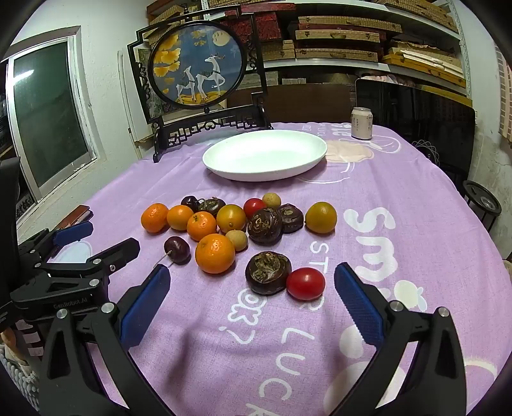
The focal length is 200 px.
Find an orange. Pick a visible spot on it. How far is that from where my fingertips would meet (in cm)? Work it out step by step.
Where the fingertips would meet: pixel (255, 263), depth ~ 12.9 cm
Orange: pixel (216, 249), depth ~ 18.1 cm
Forward = object depth - fingertip depth = 18.1 - 12.9 = 5.2 cm
Right of the fingertips ~ -3.6 cm
Down from the fingertips ~ 0.2 cm
Straight-line distance = sqrt(forward**2 + right**2 + down**2) = sqrt(5.2**2 + (-3.6)**2 + 0.2**2) = 6.3 cm
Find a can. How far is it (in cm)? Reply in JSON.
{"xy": [361, 116], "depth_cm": 44.1}
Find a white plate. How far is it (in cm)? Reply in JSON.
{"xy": [262, 155], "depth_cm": 43.0}
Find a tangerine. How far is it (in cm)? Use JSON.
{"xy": [201, 224], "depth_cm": 22.8}
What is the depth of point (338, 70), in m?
0.96
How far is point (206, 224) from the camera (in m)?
0.23
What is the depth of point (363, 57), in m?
0.79
